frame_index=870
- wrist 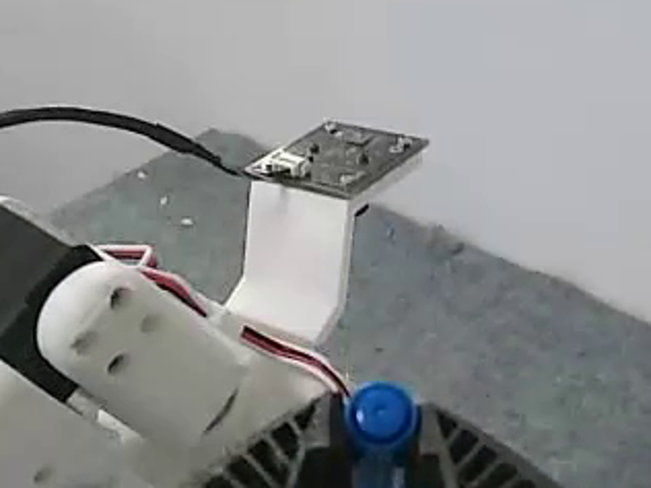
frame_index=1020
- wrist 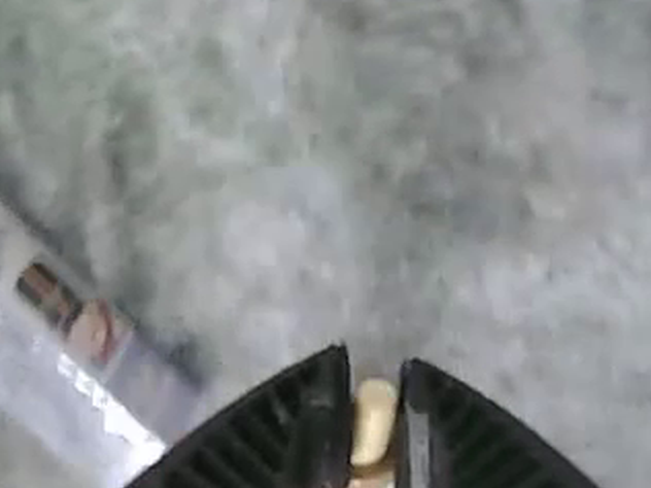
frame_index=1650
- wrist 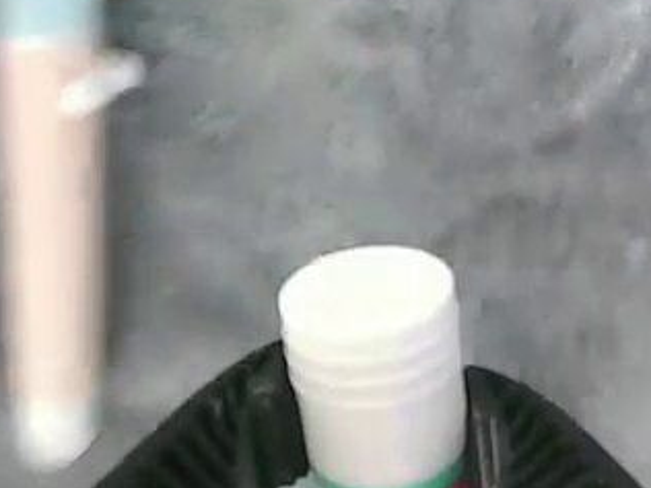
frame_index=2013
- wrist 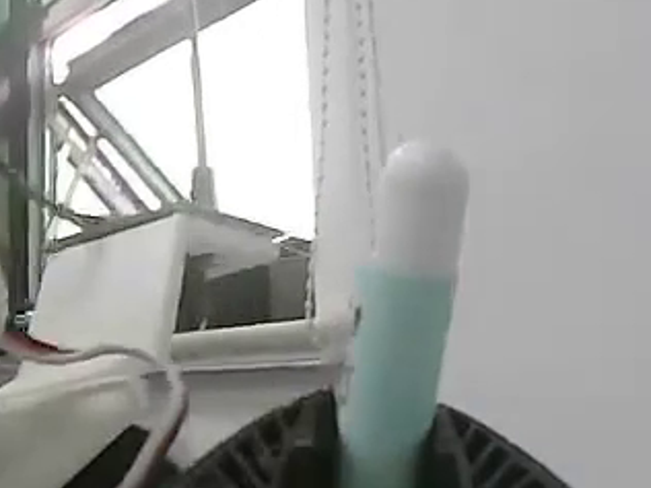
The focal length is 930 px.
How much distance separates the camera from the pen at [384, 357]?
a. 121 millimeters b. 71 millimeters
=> a
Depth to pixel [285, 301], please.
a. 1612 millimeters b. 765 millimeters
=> b
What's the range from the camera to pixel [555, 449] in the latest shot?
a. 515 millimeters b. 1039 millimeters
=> a
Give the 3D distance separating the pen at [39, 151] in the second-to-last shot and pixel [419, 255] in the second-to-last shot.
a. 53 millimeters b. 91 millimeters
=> a
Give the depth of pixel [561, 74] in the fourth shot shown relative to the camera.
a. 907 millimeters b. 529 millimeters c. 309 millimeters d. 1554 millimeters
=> b
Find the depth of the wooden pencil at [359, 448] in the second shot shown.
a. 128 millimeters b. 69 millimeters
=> a
